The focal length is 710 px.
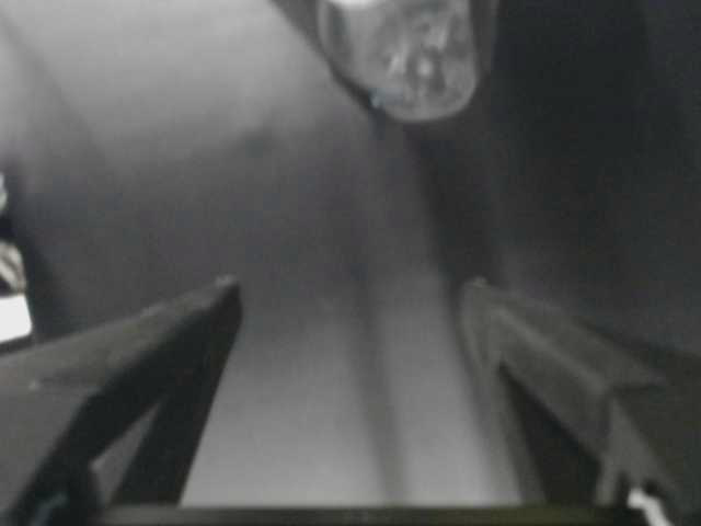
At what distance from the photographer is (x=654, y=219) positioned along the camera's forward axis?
0.38 metres

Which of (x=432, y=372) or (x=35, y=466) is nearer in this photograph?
(x=35, y=466)

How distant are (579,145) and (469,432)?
17.2 centimetres

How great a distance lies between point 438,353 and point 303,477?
0.387 ft

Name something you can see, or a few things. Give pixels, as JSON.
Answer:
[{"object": "bottle", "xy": [400, 56]}]

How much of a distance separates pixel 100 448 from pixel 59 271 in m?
0.43

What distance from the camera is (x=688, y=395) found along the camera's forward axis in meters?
0.09

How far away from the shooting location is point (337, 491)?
0.44m

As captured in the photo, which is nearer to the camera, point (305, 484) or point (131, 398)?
point (131, 398)

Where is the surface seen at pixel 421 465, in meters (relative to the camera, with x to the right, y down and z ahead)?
(0.044, 0.113, 0.421)

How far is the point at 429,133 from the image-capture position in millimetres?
408

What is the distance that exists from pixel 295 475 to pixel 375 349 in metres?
0.10

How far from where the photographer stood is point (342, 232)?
42.6 centimetres

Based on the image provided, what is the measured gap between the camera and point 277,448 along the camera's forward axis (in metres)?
0.45

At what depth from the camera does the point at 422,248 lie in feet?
1.35

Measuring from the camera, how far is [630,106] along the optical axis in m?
0.38

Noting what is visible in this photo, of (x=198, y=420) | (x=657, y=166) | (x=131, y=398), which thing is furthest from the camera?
(x=657, y=166)

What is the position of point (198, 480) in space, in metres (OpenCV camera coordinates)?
(-0.097, 0.136, 0.469)
